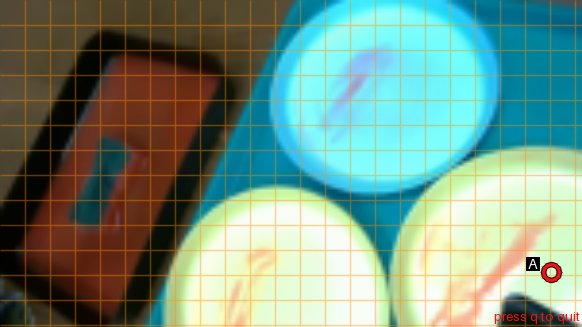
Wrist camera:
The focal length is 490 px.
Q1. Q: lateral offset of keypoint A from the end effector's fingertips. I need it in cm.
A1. 19.2 cm right.

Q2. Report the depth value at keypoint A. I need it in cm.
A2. ~32.1 cm.

